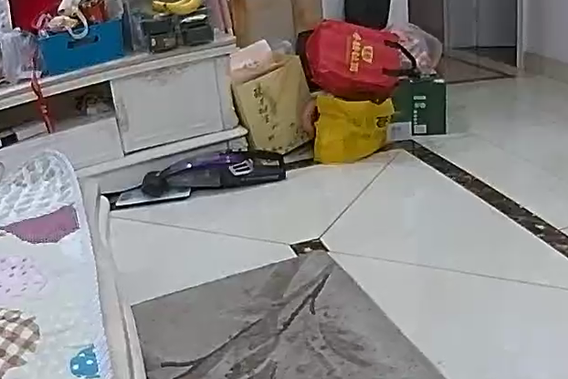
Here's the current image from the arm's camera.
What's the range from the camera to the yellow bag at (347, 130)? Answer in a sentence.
The yellow bag at (347, 130) sits about 192 cm away.
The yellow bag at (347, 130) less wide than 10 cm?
no
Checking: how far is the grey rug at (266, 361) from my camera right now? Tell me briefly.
109 cm from the camera.
